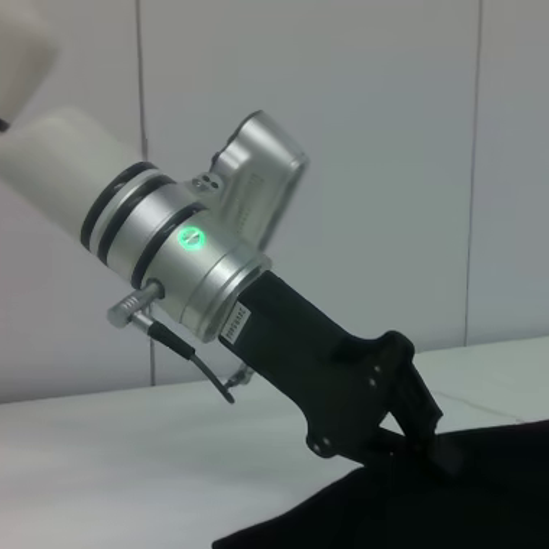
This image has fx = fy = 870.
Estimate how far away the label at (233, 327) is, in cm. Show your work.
Physical span ≈ 2.2 cm
Endpoints: (226, 342), (244, 307)
Span in the image = √((244 - 226)² + (342 - 307)²) = 39 px
Depth = focal length × physical span / span in the image = 870 × 2.2 / 39 = 49.1 cm
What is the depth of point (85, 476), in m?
0.561
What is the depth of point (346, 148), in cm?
89.2
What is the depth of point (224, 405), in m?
0.747
